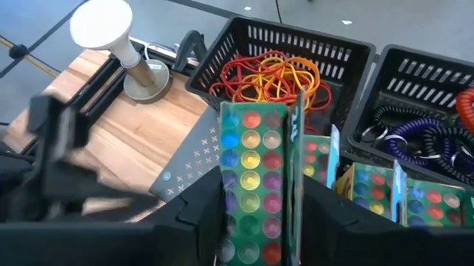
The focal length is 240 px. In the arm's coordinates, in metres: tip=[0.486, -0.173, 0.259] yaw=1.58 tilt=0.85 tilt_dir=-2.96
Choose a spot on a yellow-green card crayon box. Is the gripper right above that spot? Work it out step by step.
Yellow-green card crayon box: at (364, 184)
Where the gripper would land: (258, 175)
Error right in the picture ~ 0.052 m
Error up in the picture ~ 0.001 m
Picture right, in the arm's axes = (cos(yaw), sin(yaw)) = (cos(1.58), sin(1.58)) = (-0.009, 1.000)
Picture up, in the arm's axes = (-sin(yaw), cos(yaw)) = (-1.000, -0.009)
Move = error right * picture right + error up * picture up = 0.052 * (-0.009, 1.000) + 0.001 * (-1.000, -0.009) = (-0.001, 0.052) m
Goal = tip + move = (0.486, -0.173) + (-0.001, 0.052) = (0.485, -0.121) m
Distance to move = sqrt((-0.001)**2 + 0.052**2) = 0.052 m
Lined up (within 0.02 m)? 0.052 >= 0.02, so no
